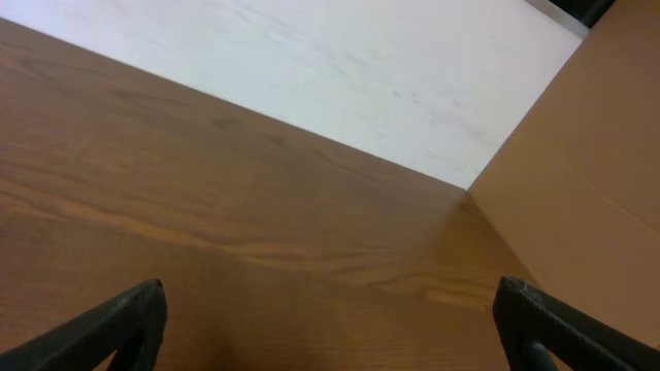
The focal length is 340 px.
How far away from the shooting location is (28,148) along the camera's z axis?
0.999 ft

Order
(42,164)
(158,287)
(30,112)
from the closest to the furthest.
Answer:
1. (158,287)
2. (42,164)
3. (30,112)

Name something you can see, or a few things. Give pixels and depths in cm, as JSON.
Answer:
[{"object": "brown panel", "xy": [578, 176], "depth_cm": 53.9}, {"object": "white wall", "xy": [340, 71], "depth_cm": 57.7}]

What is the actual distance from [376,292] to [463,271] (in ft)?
0.594

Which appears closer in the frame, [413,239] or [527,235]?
[413,239]

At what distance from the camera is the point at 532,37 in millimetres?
588

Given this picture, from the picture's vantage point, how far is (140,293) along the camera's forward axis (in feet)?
0.281

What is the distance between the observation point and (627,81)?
510 mm

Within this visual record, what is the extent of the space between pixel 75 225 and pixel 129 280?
0.069 m

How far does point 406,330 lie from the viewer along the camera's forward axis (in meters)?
0.335

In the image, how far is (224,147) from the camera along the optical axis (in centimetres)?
45.5

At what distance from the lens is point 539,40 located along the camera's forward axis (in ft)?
1.948

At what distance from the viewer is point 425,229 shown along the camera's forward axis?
527 millimetres

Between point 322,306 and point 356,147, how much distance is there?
0.405 m

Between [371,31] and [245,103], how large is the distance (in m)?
0.244

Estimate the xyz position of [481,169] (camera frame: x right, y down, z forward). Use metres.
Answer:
(0.342, -0.032, 0.739)

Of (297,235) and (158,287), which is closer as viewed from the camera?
(158,287)

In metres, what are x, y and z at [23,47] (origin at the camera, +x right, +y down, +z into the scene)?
(-0.393, -0.176, 0.430)
